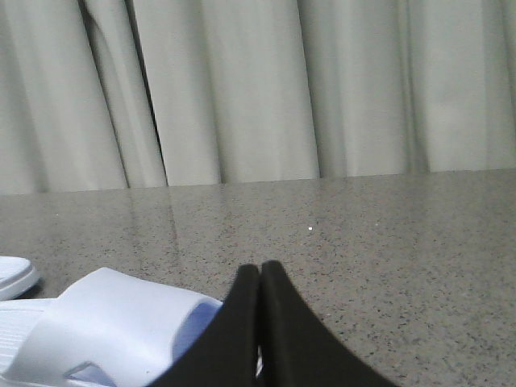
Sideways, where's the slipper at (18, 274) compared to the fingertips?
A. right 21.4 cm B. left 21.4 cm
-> B.
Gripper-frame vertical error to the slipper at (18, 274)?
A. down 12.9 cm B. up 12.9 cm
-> A.
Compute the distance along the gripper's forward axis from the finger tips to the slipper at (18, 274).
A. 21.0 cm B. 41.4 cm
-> A.
